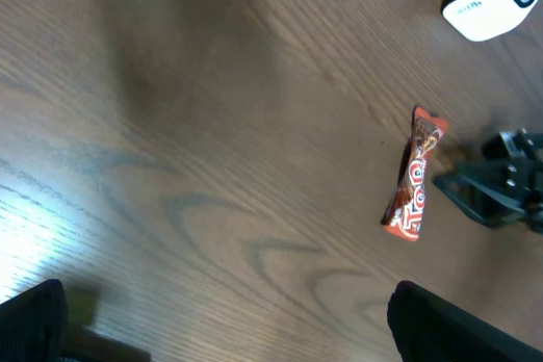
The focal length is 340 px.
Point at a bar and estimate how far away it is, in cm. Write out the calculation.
Position in the image: (414, 179)
Edges: (398, 236), (432, 116)
Size in pixels = sqrt((432 - 398)**2 + (236 - 116)**2) = 125 px
Actual size ~ 17.8 cm
Distance = focal length * actual size / size in pixels = 340 * 17.8 / 125 = 48.4 cm
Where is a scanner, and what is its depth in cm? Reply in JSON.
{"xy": [490, 11], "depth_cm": 42.7}
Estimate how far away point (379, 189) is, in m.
0.46
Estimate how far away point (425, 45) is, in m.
0.46
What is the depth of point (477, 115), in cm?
51.2
